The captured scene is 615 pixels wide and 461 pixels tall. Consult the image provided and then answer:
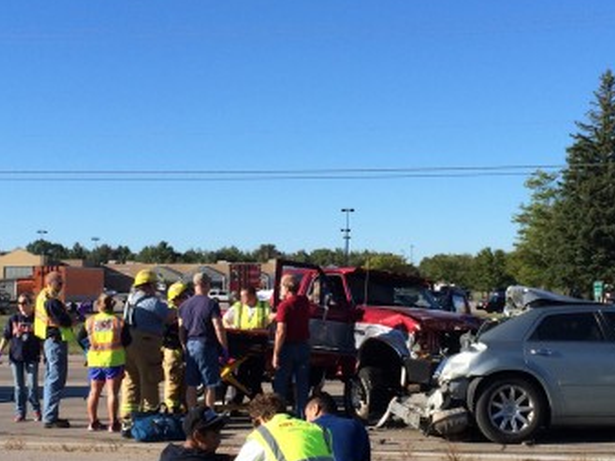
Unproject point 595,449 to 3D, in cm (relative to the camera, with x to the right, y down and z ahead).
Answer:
(302, 229, 1029)

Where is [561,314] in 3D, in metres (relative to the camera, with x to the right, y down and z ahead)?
(2.82, 0.94, 10.92)

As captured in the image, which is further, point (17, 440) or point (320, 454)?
point (17, 440)

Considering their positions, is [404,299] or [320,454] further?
[404,299]

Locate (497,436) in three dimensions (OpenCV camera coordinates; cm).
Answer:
(204, 222, 1054)

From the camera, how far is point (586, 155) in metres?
65.3

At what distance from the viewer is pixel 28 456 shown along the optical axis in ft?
31.8

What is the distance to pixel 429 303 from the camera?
47.1 ft

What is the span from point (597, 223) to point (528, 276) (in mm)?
16302

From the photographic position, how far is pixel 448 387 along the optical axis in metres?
10.8

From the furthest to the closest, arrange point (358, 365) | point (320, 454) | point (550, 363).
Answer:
point (358, 365) > point (550, 363) > point (320, 454)

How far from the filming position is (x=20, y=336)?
40.0ft

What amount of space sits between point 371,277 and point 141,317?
11.7 feet

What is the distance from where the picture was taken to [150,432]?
10.7 metres

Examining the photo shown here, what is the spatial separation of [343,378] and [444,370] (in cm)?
213

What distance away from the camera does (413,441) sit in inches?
428

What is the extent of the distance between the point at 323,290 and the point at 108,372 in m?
3.09

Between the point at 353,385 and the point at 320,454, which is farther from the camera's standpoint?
the point at 353,385

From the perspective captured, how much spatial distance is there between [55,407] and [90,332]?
3.89 feet

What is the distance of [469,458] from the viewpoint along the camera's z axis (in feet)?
31.6

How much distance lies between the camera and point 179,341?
12.3 meters

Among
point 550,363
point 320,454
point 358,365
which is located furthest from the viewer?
point 358,365

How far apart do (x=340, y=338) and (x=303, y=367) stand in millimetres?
1775
